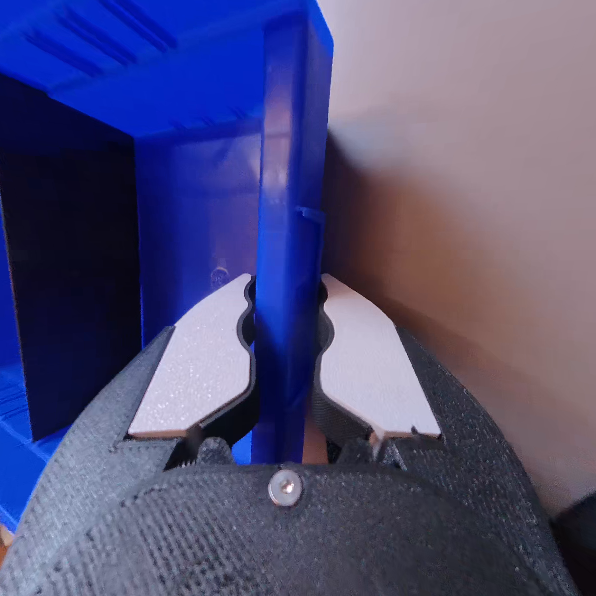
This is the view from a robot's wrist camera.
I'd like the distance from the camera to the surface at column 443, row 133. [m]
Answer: It's roughly 0.118 metres from the lens.
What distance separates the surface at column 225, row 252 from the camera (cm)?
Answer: Estimated at 16.7 centimetres.
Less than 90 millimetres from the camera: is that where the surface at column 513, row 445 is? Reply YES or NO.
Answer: NO
